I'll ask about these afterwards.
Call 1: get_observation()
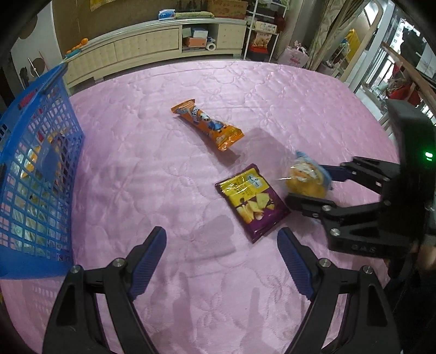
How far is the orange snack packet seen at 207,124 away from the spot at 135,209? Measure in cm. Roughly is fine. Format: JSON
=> {"value_cm": 13}
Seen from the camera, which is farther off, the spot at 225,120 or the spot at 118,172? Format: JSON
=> {"value": "spot at 225,120"}
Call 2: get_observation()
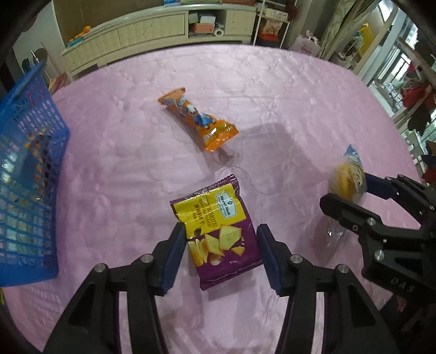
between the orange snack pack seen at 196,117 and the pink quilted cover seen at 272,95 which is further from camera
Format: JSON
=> {"value": "pink quilted cover"}
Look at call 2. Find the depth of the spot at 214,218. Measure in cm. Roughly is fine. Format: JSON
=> {"value_cm": 12}
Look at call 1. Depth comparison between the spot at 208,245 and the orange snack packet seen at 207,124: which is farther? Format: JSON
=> {"value": "orange snack packet seen at 207,124"}
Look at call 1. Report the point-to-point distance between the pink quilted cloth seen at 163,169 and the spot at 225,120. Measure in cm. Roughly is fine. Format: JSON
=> {"value_cm": 11}
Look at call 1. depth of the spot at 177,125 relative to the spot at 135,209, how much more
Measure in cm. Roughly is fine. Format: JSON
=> {"value_cm": 6}
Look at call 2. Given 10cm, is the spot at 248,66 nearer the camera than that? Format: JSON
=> {"value": false}
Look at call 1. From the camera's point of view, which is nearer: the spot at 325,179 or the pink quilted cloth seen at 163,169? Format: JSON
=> {"value": "spot at 325,179"}
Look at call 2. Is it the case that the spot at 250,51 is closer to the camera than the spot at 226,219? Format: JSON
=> {"value": false}
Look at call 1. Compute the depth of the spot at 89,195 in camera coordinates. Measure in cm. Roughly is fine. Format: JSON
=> {"value_cm": 16}
